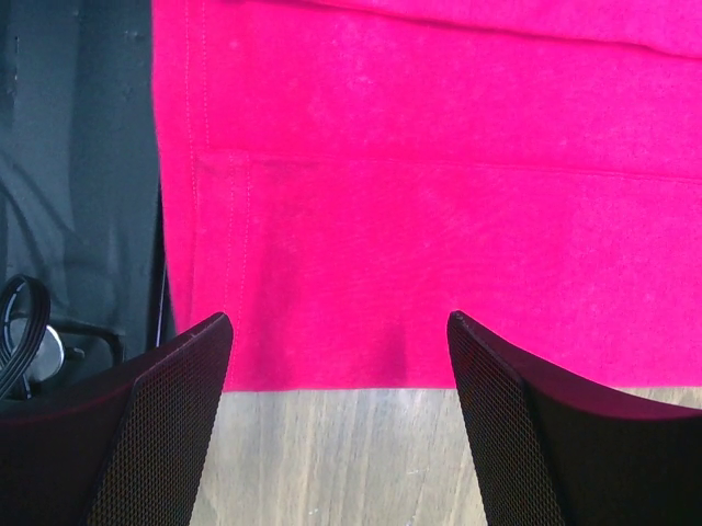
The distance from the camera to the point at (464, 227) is 190 millimeters.
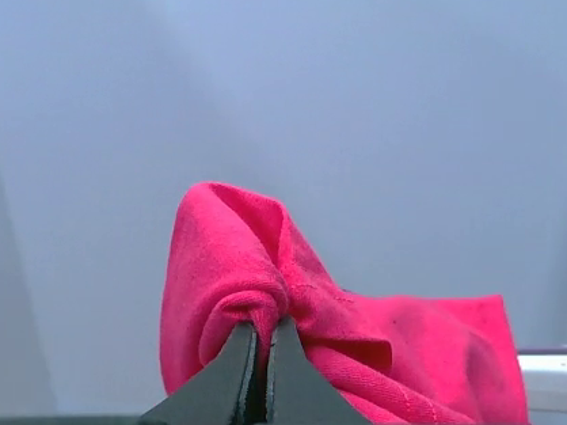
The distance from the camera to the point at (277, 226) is 174 millimeters.
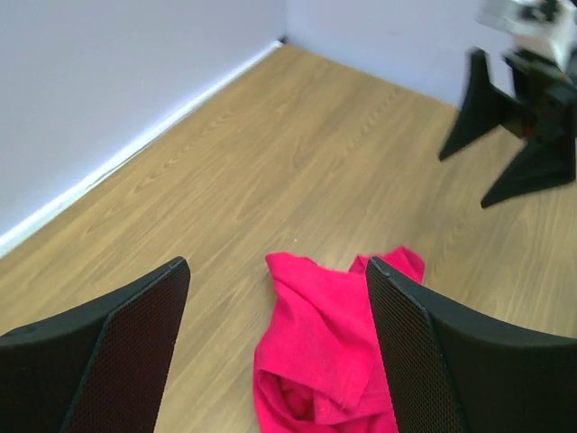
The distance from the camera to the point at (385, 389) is 361 millimeters.
